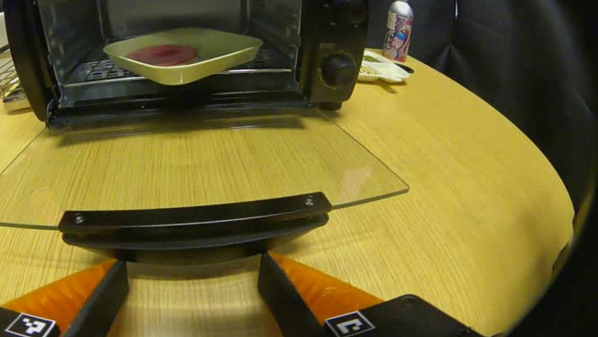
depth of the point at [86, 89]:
19 centimetres.
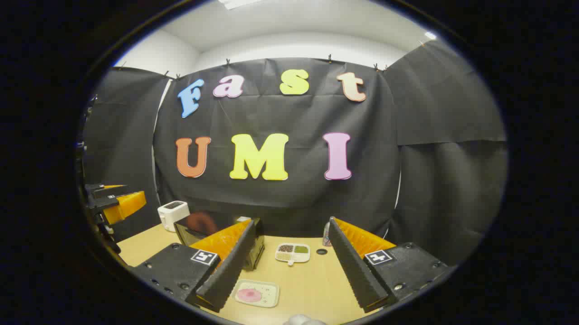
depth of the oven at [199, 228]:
44 centimetres.
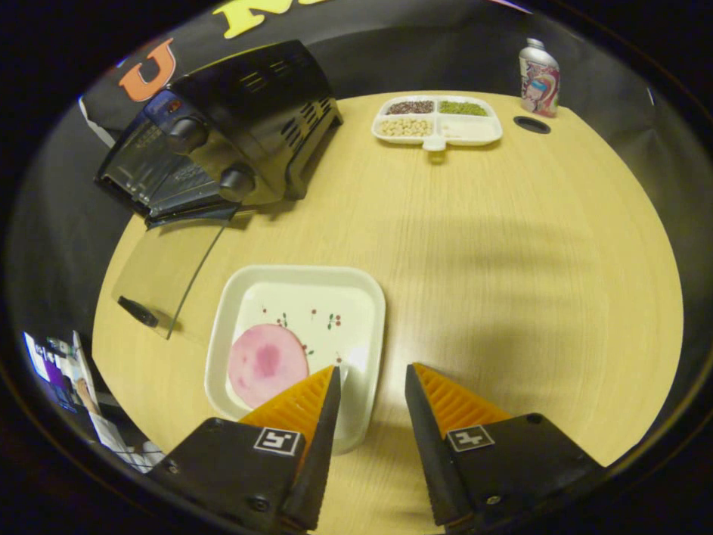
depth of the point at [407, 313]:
15 centimetres.
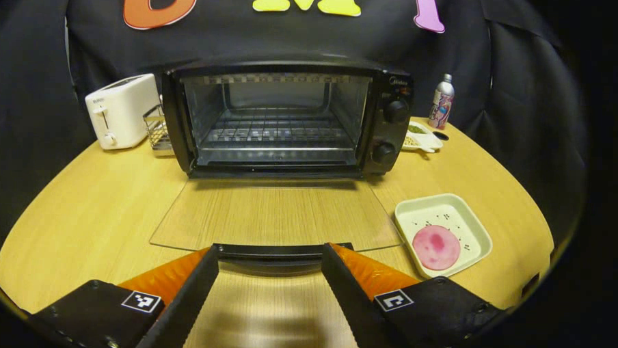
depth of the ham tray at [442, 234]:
25 centimetres.
